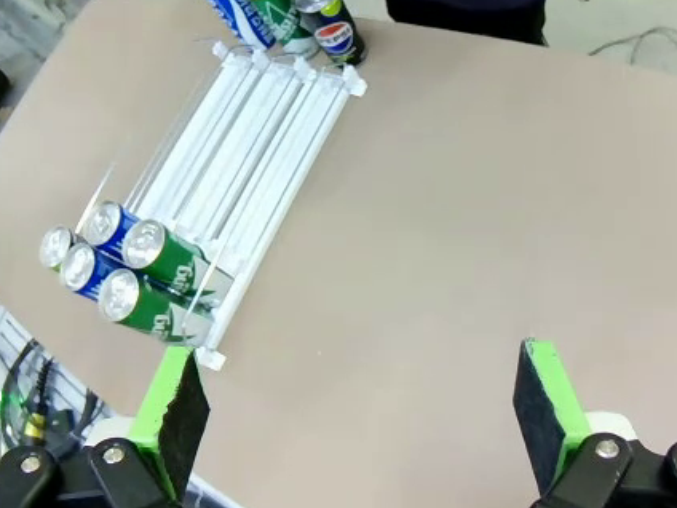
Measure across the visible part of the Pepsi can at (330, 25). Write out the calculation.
True size: about 4.9 cm
Edges: (313, 35), (350, 15)
Apparent size = sqrt((350 - 313)^2 + (35 - 15)^2) = 42 px
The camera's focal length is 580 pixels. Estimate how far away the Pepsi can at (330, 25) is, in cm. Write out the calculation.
Depth = focal length * true size / apparent size = 580 * 4.9 / 42 = 67.7 cm
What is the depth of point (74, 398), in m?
0.815
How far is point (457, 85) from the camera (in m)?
0.666
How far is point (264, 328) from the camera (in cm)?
60.5
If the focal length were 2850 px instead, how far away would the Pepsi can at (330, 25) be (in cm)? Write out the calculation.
Depth = focal length * true size / apparent size = 2850 * 4.9 / 42 = 332.5 cm
